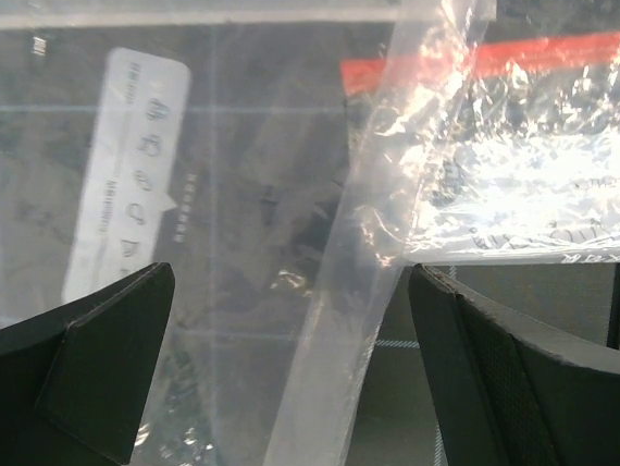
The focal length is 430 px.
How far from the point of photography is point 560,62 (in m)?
0.172

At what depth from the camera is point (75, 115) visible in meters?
0.192

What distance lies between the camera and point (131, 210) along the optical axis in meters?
0.196

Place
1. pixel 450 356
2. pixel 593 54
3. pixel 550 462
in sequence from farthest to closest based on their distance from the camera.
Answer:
pixel 593 54 → pixel 450 356 → pixel 550 462

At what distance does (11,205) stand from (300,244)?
0.466ft

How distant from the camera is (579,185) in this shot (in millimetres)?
176

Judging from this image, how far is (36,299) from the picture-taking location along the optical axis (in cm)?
20.6

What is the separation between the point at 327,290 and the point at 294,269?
0.059 feet

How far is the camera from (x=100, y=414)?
95 millimetres

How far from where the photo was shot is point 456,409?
0.107 m

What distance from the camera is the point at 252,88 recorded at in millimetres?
185

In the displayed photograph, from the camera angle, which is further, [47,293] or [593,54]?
[47,293]

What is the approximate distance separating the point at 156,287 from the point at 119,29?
5.06 inches

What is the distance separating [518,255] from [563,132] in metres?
0.053

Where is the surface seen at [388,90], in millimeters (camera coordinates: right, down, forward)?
(33, -60, 179)

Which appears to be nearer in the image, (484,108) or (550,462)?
(550,462)

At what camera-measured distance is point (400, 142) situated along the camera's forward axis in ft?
0.596

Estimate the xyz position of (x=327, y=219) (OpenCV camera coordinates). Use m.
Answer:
(0.008, -0.006, 0.189)

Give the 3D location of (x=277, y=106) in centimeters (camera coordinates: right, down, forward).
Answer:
(-1.4, -5.5, 18.5)

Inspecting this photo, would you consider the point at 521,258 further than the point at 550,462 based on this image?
Yes

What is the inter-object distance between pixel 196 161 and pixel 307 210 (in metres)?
0.055

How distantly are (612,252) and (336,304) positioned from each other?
116 millimetres

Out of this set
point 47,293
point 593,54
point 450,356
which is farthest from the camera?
point 47,293
